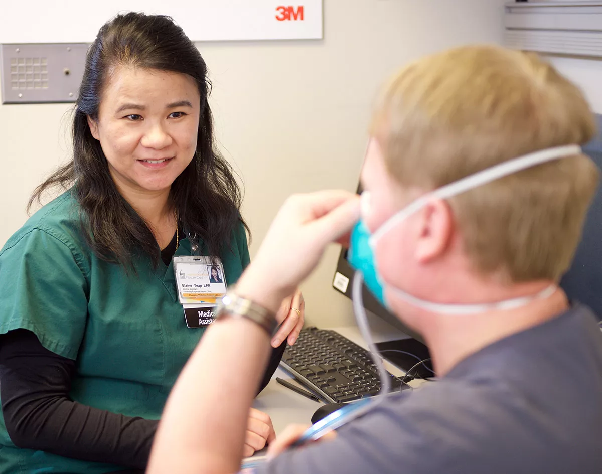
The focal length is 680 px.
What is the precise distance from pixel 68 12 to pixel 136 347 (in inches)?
40.3

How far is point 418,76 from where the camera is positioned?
2.12 feet

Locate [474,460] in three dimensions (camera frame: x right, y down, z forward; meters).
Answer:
(0.15, 0.19, 0.58)

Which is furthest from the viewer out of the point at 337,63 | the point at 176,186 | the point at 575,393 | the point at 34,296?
the point at 337,63

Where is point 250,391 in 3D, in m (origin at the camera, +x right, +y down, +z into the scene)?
(-0.06, 0.17, 0.76)

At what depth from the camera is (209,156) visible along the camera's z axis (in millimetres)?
1696

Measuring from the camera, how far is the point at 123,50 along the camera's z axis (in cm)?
142

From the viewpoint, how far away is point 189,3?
192 centimetres

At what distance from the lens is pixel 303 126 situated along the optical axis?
2.09 meters

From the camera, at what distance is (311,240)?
766 millimetres

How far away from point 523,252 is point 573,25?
1404mm

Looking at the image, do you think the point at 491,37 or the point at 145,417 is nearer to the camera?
the point at 145,417

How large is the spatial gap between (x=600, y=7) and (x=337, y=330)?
3.85 ft

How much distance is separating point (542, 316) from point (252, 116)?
1502 mm

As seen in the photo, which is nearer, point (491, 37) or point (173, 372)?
point (173, 372)

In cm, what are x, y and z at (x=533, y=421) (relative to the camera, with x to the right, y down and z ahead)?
(20, 16, 59)

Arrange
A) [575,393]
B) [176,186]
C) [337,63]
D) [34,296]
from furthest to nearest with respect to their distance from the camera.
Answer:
[337,63]
[176,186]
[34,296]
[575,393]

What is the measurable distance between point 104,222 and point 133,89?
0.28 m

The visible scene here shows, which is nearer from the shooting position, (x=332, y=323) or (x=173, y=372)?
(x=173, y=372)

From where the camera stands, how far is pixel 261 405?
164 centimetres

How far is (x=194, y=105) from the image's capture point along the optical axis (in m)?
1.50

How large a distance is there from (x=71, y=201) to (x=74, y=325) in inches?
11.2

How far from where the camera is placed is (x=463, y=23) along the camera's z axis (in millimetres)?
2148
